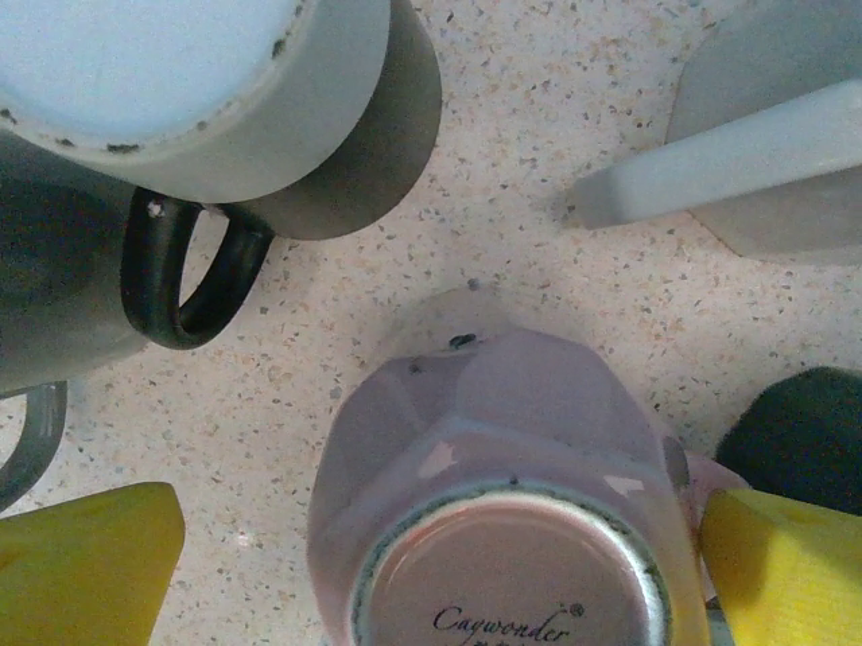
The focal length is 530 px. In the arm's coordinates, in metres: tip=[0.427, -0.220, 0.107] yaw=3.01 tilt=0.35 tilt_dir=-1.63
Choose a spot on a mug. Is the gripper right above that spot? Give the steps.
Mug: pixel (504, 501)
Spot straight below the gripper: (438, 514)
Error right in the image ≈ 0.009 m
Error up in the image ≈ 0.012 m
Image right, in the arm's axes = (cos(yaw), sin(yaw)) = (cos(3.01), sin(3.01)) = (-0.991, 0.131)
Image up, in the arm's axes = (-sin(yaw), cos(yaw)) = (-0.131, -0.991)
Move = error right · image right + error up · image up = 0.009 · (-0.991, 0.131) + 0.012 · (-0.131, -0.991) = (-0.010, -0.011) m
Target = tip + move = (0.427, -0.220) + (-0.010, -0.011) = (0.417, -0.231) m
Distance to move = √((-0.010)² + (-0.011)²) = 0.015 m
Lined up (within 0.02 m)? 0.015 < 0.02, so yes
